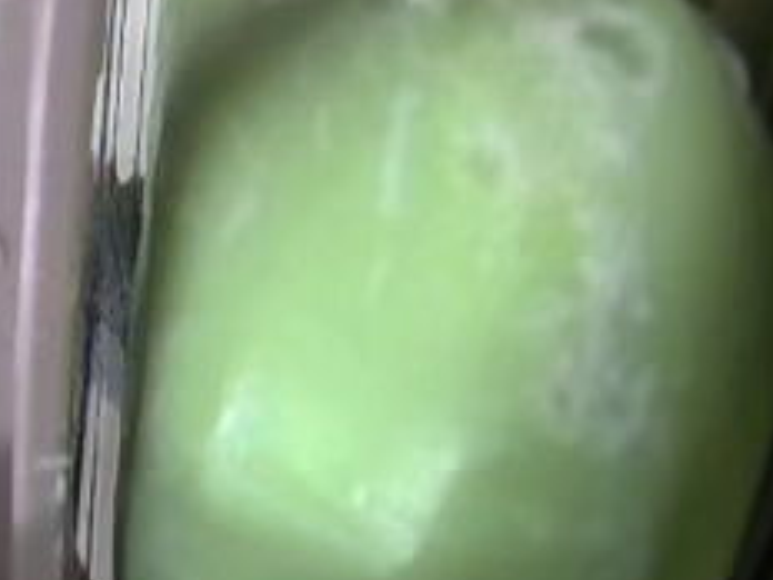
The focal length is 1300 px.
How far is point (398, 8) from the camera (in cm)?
5.8
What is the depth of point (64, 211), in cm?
6.1
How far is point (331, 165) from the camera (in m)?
0.06
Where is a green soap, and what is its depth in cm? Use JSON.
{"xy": [451, 415], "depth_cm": 5.4}
